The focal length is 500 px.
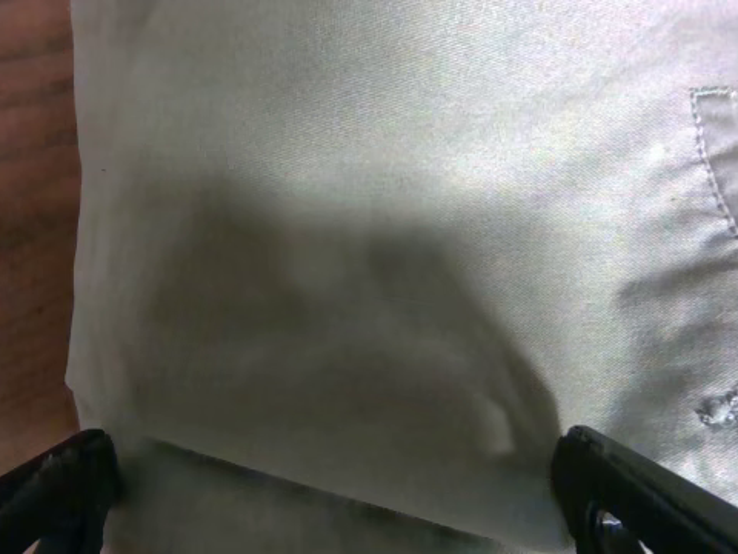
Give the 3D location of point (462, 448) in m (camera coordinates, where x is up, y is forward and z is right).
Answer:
(-0.035, 0.103, 0.019)

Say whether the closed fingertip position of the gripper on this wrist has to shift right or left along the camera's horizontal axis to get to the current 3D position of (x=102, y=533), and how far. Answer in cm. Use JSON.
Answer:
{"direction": "left", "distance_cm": 4.1}

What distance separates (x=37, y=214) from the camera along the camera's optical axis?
12.5 centimetres

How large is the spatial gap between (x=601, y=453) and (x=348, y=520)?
0.05 meters

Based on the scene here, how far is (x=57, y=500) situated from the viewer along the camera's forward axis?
0.07 m

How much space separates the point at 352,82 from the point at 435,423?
0.249ft

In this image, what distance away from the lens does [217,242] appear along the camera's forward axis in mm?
102

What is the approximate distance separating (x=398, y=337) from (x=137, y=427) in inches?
2.18

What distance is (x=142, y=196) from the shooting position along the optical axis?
102 mm

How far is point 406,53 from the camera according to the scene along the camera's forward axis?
11.6 centimetres

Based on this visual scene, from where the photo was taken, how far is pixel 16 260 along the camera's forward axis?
0.12 metres

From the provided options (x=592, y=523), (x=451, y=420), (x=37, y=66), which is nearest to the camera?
(x=592, y=523)

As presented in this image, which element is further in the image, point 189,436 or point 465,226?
point 465,226

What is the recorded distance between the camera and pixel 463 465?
0.333 feet

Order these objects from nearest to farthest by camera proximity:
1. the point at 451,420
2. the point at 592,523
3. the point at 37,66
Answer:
the point at 592,523 → the point at 451,420 → the point at 37,66

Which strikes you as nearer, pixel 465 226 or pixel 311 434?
pixel 311 434

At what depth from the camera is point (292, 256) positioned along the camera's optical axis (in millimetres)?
106

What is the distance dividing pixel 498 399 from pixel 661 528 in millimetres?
44

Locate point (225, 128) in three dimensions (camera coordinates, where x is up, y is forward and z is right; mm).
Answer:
(31, 104, -30)

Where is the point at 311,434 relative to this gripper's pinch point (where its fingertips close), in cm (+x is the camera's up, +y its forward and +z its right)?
(0.3, 0.4, -0.4)

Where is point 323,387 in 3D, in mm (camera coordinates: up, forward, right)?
(-22, 102, -9)

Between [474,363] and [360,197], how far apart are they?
4.5 cm

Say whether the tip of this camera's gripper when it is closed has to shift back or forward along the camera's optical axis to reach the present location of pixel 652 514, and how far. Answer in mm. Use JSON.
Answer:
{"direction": "back", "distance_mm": 25}

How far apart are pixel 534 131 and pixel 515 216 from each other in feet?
0.08

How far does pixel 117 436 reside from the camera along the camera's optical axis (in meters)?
0.09

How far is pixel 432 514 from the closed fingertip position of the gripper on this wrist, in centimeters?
2.4
